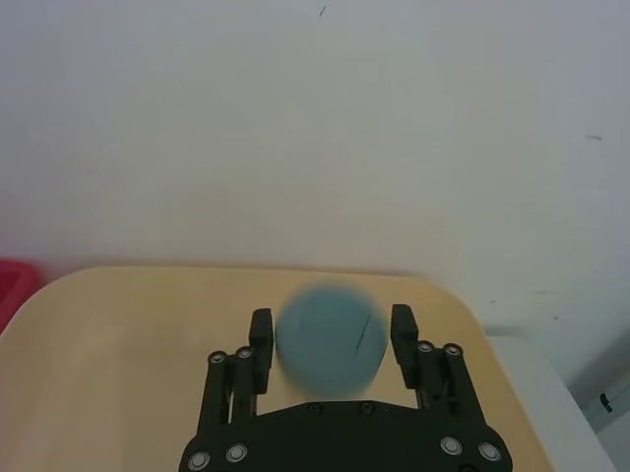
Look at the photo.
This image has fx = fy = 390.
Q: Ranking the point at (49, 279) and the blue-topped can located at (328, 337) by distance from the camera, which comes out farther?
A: The point at (49, 279).
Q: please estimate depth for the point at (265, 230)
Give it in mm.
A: 321 mm.
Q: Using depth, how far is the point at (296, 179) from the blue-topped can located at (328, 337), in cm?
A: 16.0 cm.
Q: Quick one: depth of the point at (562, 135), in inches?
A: 10.7 in.
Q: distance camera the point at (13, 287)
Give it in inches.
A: 11.5 in.
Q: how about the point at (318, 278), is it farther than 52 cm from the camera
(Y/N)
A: N.
